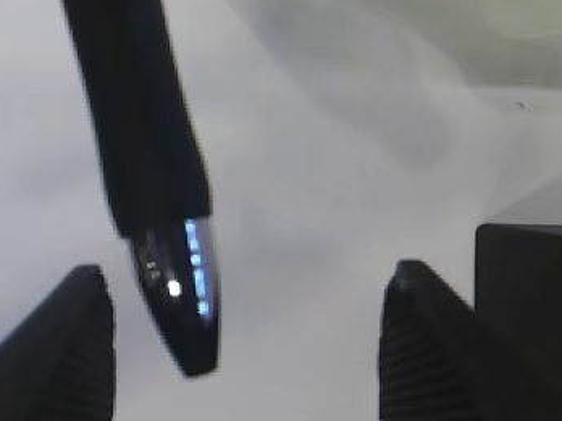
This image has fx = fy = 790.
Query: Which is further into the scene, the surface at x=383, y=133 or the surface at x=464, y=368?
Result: The surface at x=383, y=133
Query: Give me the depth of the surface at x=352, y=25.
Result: Roughly 0.380 metres
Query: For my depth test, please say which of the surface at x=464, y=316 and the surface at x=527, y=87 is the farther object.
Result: The surface at x=527, y=87
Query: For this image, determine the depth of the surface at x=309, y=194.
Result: Roughly 0.377 metres
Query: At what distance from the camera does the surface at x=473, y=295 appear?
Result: Roughly 0.407 metres
